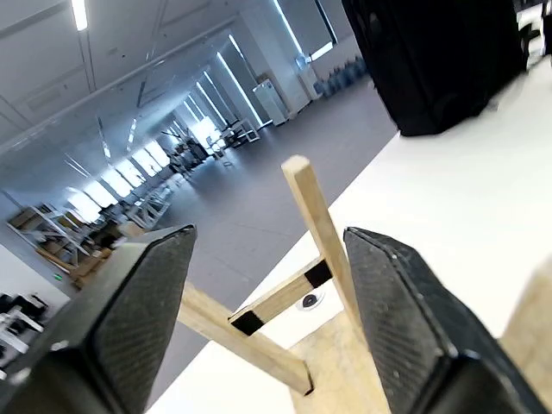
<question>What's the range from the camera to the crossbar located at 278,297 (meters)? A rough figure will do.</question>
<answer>0.25 meters</answer>
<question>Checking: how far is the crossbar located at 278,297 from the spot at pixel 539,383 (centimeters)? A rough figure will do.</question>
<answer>22 centimeters</answer>
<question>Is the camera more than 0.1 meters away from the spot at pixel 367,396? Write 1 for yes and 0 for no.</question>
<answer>1</answer>
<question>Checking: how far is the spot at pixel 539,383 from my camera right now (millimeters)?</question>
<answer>202 millimeters</answer>
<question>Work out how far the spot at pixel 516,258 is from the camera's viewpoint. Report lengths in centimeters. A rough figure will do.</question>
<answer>28 centimeters</answer>
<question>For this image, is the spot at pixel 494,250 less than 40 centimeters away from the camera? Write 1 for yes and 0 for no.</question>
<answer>1</answer>
